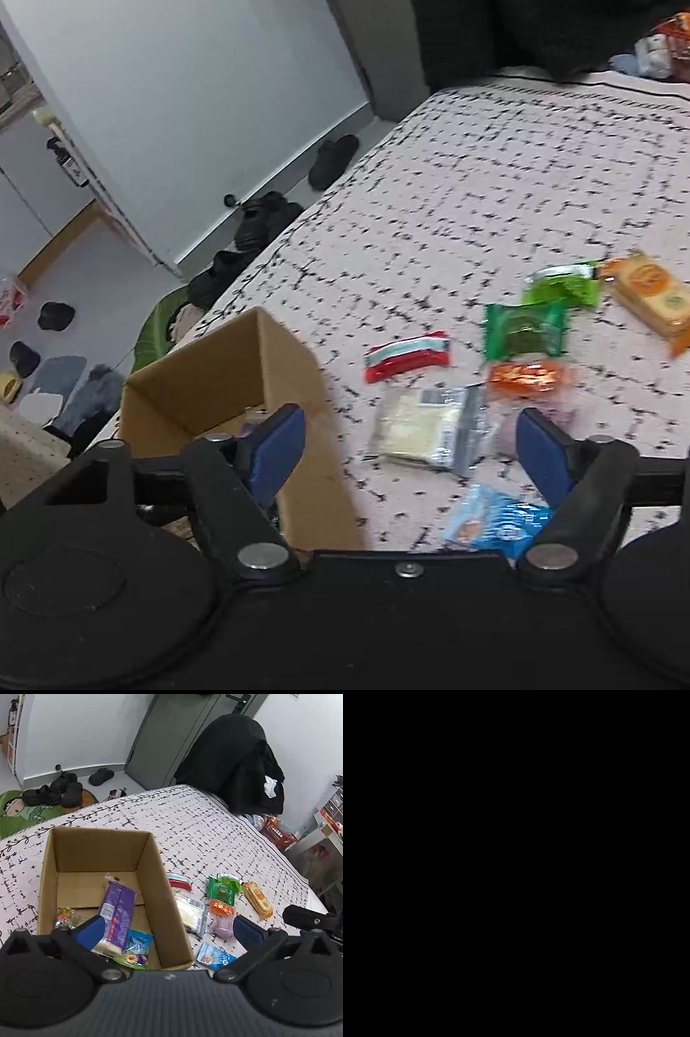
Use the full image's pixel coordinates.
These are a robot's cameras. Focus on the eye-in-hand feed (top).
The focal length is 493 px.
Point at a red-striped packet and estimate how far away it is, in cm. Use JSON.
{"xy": [409, 356], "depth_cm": 40.2}
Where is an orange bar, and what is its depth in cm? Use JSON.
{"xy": [659, 299], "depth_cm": 32.9}
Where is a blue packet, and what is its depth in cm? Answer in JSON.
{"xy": [495, 520], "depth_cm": 27.8}
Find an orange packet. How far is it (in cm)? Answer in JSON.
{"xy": [527, 379], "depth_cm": 33.8}
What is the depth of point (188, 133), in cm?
133.5
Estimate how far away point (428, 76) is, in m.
0.71
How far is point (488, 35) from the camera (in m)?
0.61
